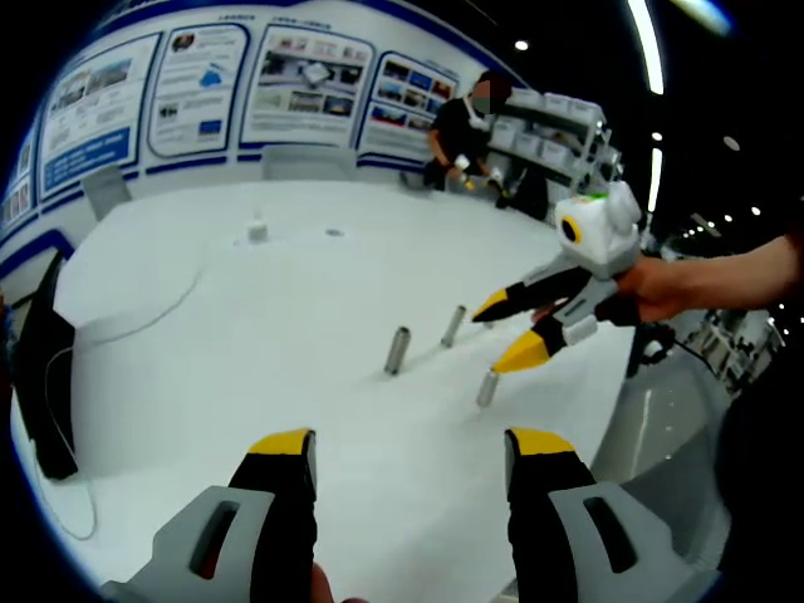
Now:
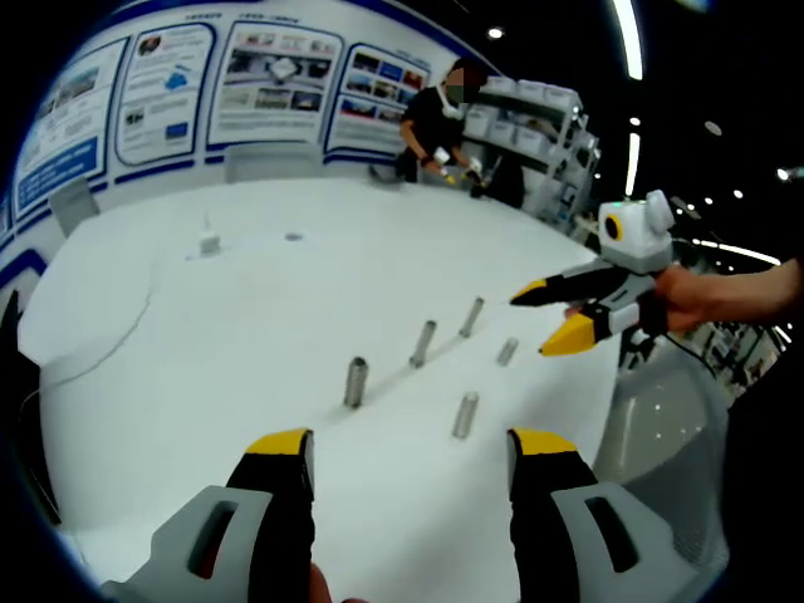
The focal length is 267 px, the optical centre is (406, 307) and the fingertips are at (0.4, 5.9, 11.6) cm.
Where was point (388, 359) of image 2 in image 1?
[425, 336]
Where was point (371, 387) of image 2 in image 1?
[408, 358]
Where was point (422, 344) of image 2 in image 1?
[452, 328]
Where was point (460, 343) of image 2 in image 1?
[483, 331]
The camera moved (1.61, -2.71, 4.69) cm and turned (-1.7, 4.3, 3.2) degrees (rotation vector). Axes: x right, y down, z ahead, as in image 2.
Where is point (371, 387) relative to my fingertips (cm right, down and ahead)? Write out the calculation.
Same point in image 1: (408, 358)
Lens distortion: small
With the camera's turn undone = (408, 358) rotated by (1.7, -4.3, -3.2) degrees = (391, 350)
Parallax in y = 350 - 387 = -37 px
Pixels from centre = 350 - 307 = 43 px
Depth = (focal length * move down - pixels from centre * move ahead) / parallax = (267 * (-2.71) - 43 * 4.69) / (-37) = (-723.57 - 201.67) / (-37) = -925.24 / (-37) = 25.0 cm
Right of the camera: about -3.4 cm
Down from the camera: about 7.7 cm
From the fingertips = (right, down, depth) - fingertips = (-3.4, 7.7, 25.0) - (0.4, 5.9, 11.6) = (-3.8, 1.8, 13.4) cm
Would the fingertips close on that exact spot? no
